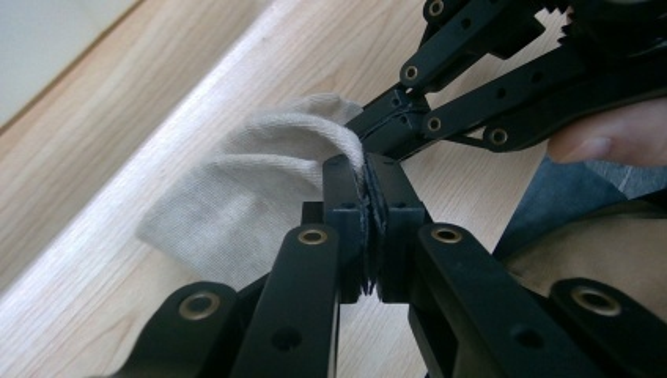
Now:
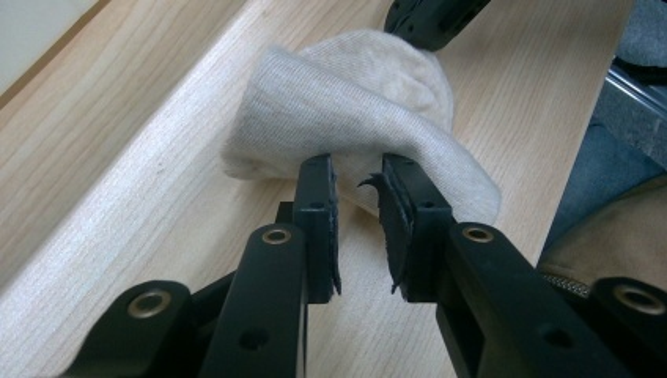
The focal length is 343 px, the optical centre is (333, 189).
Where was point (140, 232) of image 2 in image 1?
[143, 228]
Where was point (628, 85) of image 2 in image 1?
hidden
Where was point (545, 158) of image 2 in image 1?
[497, 190]
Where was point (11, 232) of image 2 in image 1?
[34, 220]
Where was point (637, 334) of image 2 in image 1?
on the gripper
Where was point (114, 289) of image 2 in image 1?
[118, 274]
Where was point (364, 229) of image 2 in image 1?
hidden
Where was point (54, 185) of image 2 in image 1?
[71, 182]
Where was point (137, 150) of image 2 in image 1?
[143, 157]
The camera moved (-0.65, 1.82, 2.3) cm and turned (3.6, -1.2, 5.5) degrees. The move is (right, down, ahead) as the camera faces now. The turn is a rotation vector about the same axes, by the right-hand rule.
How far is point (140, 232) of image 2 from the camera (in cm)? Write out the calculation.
Same point in image 1: (143, 228)
Lens distortion: small
Corrected for the turn = (143, 228) rotated by (-3.6, 1.2, -5.5) degrees = (156, 267)
Disparity in y = 267 - 232 = 35 px
Pixels from centre = 267 - 189 = 78 px
Depth = (focal length × move down - pixels from centre × move ahead) / disparity = (343 × 1.82 - 78 × 2.3) / 35 = (624.26 - 179.4) / 35 = 444.86 / 35 = 12.7 cm
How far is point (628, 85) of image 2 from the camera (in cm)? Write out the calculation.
Same point in image 1: hidden, so can't triangulate
Depth ≈ 100.3 cm
